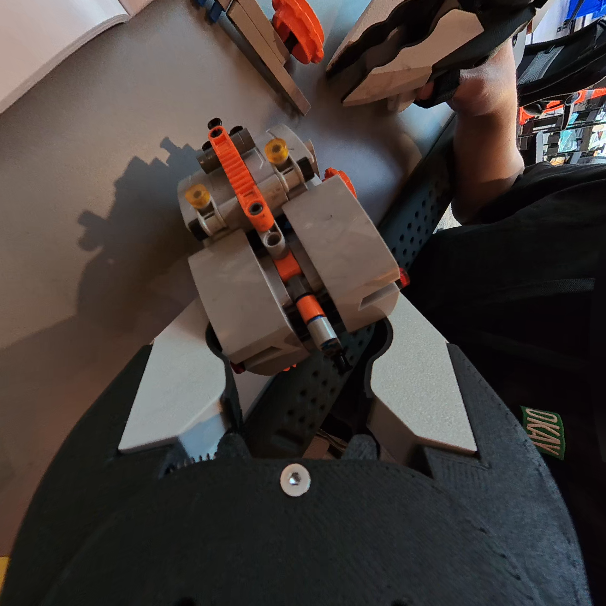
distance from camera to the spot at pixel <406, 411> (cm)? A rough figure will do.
7 cm
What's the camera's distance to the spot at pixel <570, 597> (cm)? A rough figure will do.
4 cm
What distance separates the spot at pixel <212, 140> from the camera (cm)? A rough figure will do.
10 cm
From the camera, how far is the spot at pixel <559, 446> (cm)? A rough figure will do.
21 cm
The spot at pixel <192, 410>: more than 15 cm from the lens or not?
no
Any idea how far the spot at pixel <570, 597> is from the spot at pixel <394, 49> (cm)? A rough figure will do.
32 cm
